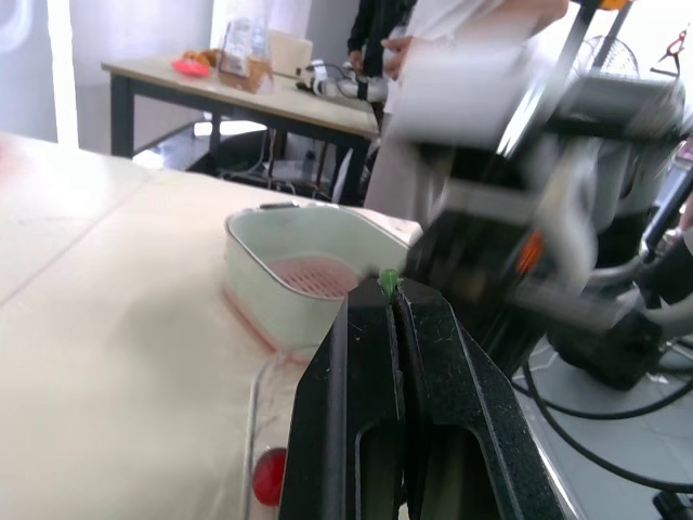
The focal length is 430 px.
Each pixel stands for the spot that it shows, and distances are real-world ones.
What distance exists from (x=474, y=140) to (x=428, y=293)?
59mm

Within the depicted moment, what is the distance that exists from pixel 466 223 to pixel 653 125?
0.06 m

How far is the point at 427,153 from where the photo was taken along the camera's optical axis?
0.430 ft

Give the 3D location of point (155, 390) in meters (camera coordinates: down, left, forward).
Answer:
(0.086, 0.129, 0.282)

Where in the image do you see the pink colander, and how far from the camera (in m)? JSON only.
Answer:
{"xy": [315, 277], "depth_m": 0.421}

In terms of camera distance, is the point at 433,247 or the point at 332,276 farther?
the point at 332,276

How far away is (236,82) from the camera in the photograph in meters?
1.26

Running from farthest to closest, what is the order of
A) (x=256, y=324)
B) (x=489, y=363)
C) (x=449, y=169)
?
(x=256, y=324) → (x=449, y=169) → (x=489, y=363)

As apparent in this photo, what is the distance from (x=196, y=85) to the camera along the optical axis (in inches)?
45.58

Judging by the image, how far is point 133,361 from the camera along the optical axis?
30.0 cm

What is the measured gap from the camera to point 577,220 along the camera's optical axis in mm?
138

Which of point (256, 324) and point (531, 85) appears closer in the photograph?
point (531, 85)

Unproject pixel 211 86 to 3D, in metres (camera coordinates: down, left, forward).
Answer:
(-0.493, 0.388, 1.195)

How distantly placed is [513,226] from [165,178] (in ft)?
1.83

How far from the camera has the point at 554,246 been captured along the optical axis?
0.14 metres

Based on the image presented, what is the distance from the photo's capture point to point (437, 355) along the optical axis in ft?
0.21

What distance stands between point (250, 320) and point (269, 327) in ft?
0.10

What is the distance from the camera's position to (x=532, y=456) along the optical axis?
0.184ft
